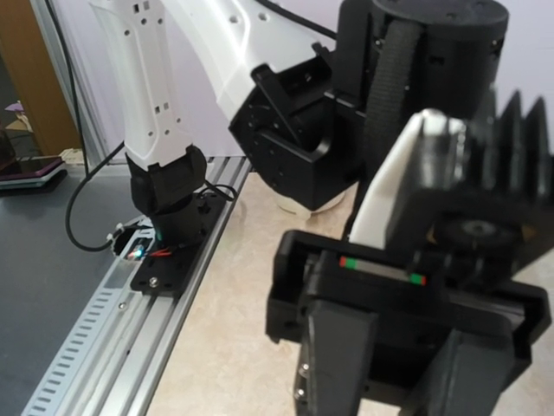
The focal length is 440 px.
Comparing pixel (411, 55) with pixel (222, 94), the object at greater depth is pixel (222, 94).
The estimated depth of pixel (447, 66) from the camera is one hundred fifty-four millimetres.
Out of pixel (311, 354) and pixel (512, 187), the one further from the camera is pixel (311, 354).
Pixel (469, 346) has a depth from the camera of one hundred twenty-two millimetres.
